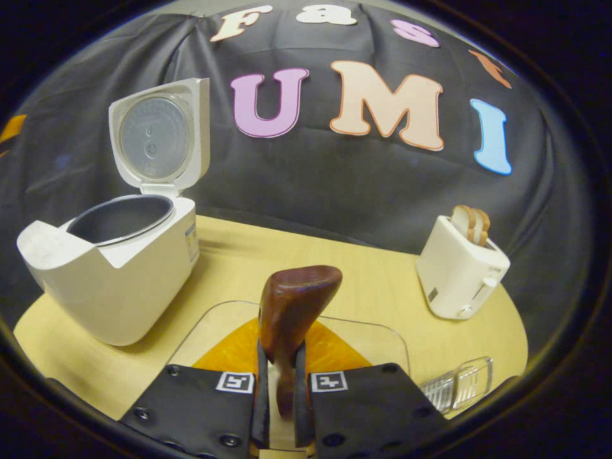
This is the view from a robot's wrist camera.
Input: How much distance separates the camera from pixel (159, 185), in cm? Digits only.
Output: 30.4
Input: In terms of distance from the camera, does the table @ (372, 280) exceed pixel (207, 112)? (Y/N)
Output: Y
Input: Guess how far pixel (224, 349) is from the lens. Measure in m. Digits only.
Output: 0.085
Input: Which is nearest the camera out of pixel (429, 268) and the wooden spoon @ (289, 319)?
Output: wooden spoon @ (289, 319)
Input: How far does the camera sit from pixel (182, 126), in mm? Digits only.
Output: 246
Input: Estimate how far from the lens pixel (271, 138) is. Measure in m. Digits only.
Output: 0.595
